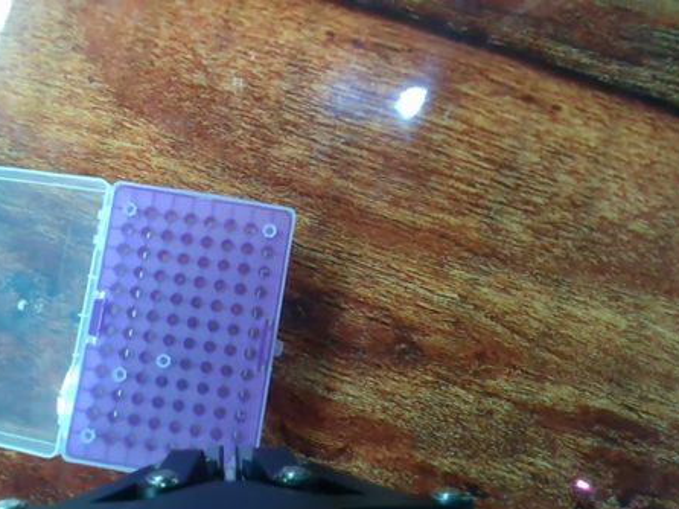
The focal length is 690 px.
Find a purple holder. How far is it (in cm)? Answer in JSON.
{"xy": [166, 383], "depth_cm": 29.4}
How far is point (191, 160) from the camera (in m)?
0.351
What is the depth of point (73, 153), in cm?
35.4
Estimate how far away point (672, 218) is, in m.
0.339
